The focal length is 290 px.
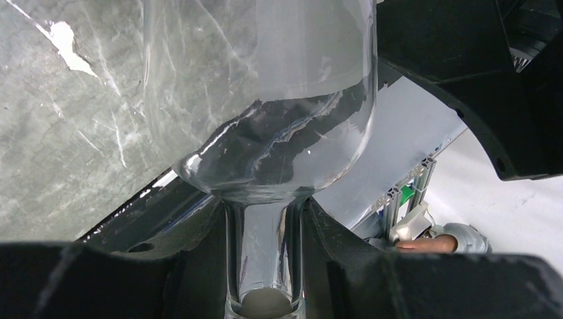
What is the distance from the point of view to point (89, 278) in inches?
1.50

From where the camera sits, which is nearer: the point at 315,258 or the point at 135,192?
the point at 315,258

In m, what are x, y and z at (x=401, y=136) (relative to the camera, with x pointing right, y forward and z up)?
(0.227, 0.538, 0.047)

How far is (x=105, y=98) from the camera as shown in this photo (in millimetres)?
192

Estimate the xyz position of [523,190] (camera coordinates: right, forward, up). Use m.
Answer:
(1.136, 1.325, -0.136)

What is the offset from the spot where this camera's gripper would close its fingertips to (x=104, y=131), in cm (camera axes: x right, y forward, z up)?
(-12.2, 5.7, 3.9)

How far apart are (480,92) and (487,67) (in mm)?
12

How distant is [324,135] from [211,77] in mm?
44

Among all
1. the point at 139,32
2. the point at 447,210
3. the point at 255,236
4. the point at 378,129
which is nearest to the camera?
the point at 255,236

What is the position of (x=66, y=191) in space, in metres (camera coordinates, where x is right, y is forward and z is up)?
(-0.165, 0.218, -0.023)

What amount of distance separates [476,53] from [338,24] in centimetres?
8.0

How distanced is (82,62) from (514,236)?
79.24 inches

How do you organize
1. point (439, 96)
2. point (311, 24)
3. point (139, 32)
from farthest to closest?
1. point (139, 32)
2. point (439, 96)
3. point (311, 24)

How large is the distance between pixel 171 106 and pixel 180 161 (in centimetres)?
2.0

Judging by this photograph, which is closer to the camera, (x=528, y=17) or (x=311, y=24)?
(x=311, y=24)

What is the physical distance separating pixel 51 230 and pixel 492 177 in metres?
1.779

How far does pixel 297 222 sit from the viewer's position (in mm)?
120

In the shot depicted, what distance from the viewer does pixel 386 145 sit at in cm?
52.3

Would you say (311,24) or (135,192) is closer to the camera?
(311,24)

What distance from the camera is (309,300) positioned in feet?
0.308

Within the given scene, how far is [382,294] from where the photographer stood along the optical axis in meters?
0.038

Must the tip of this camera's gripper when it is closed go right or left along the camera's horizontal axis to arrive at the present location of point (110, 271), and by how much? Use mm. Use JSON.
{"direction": "left", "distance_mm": 19}

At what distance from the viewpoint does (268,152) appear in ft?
0.333

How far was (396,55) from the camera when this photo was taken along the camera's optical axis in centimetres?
14.5

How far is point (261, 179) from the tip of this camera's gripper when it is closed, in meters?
0.046

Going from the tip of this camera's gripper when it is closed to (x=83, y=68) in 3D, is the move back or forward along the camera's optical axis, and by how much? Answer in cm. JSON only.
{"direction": "forward", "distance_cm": 2.4}

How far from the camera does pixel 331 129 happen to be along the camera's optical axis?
0.343 ft
